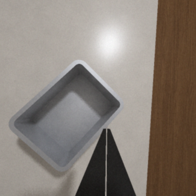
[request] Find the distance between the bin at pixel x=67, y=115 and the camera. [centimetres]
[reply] 24.0 centimetres
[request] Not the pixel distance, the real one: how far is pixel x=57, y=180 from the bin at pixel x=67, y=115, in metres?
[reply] 0.127 metres
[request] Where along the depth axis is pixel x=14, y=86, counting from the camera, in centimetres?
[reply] 23.6 centimetres
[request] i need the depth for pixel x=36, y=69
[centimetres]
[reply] 24.2 centimetres
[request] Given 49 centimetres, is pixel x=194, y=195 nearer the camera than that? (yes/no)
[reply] no
